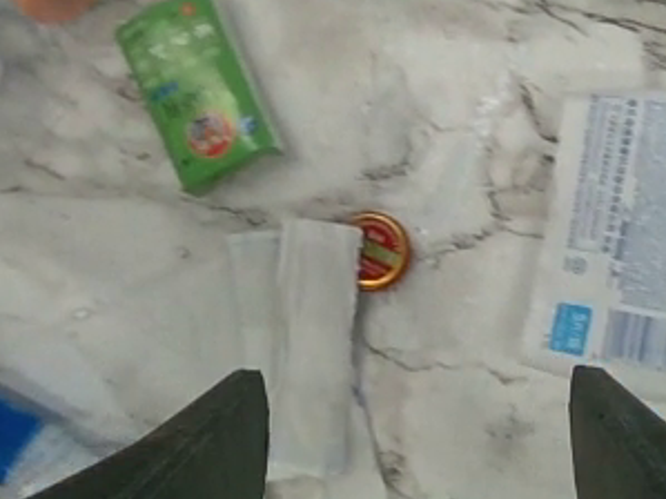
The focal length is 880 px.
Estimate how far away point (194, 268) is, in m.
0.300
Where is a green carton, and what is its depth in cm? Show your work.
Location: (185, 63)
Opposite edges: (156, 3), (235, 171)
Span in the image = sqrt((235 - 156)^2 + (171 - 3)^2) = 186 px
True span: about 5.8 cm
Depth = focal length * true span / span in the image = 880 * 5.8 / 186 = 27.4 cm
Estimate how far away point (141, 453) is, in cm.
10.4
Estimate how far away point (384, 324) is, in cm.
29.2
